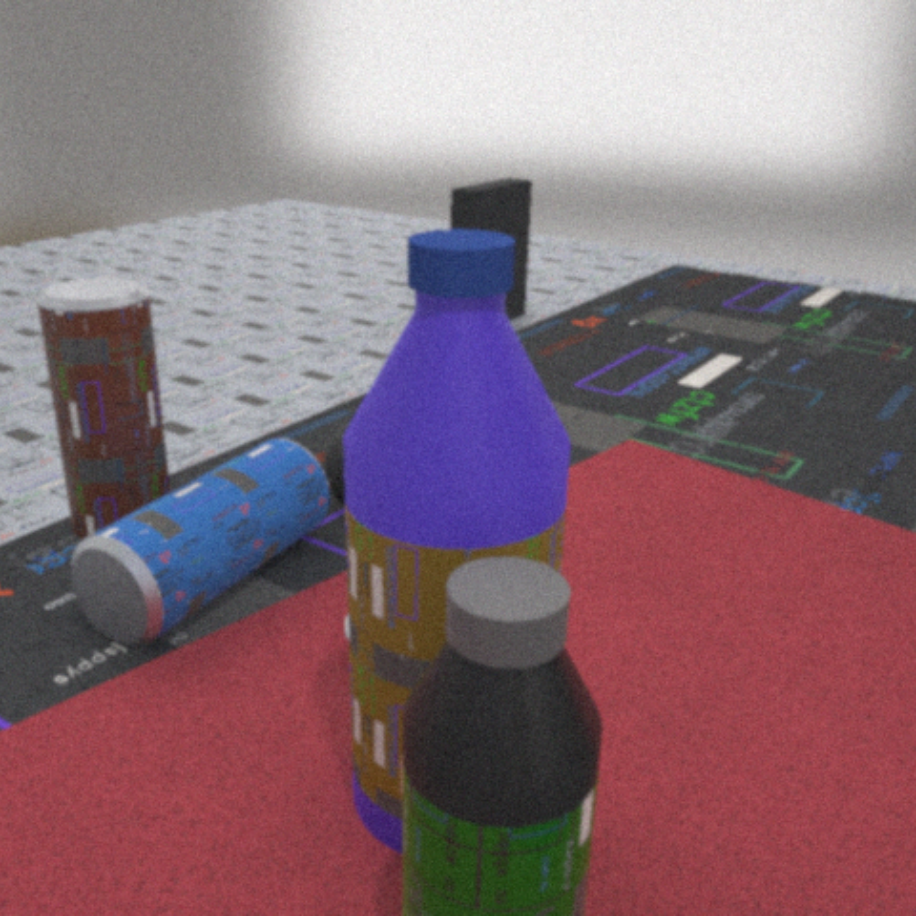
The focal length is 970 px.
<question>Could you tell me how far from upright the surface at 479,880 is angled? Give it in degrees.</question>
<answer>0 deg</answer>
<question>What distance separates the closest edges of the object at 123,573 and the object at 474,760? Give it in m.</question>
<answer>0.17 meters</answer>
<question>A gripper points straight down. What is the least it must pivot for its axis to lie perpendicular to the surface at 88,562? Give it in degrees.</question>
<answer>89 deg</answer>
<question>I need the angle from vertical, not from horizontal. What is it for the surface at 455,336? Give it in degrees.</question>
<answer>29 deg</answer>
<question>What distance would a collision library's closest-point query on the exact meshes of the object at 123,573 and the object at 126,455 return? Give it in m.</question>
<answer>0.03 meters</answer>
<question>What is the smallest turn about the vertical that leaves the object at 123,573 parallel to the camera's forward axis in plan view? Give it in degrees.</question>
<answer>27 deg</answer>
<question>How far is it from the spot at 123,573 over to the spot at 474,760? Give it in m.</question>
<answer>0.23 meters</answer>
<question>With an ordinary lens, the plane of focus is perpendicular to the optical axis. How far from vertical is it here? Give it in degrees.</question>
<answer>24 deg</answer>
